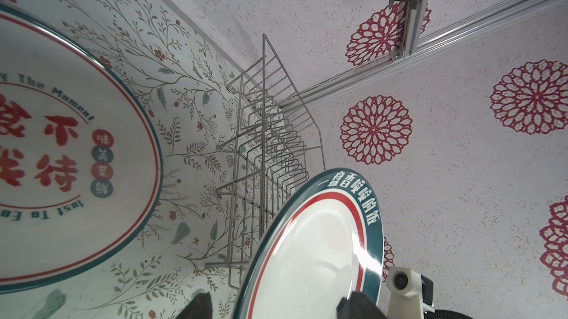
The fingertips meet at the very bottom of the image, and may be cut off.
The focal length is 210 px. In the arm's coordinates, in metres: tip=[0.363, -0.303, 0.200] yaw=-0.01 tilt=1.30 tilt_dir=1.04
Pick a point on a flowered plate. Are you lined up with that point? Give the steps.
Flowered plate: at (81, 157)
Where the gripper would land if it went straight down: (69, 310)
Offset right in the image ≈ -0.040 m, ignoring height (the point only appears right of the landing spot because of the viewpoint)
Offset up in the image ≈ 0.121 m
Image right, in the arm's axes = (cos(yaw), sin(yaw)) = (cos(-0.01), sin(-0.01)) = (1.000, -0.010)
Image up, in the arm's axes = (-sin(yaw), cos(yaw)) = (0.010, 1.000)
Move = offset right × image right + offset up × image up = -0.040 × (1.000, -0.010) + 0.121 × (0.010, 1.000) = (-0.039, 0.121) m
New position = tip + move = (0.363, -0.303) + (-0.039, 0.121) = (0.324, -0.182) m
Length of the move = √((-0.039)² + 0.121²) = 0.127 m
Lined up (within 0.02 m)? 0.127 ≥ 0.02, so no
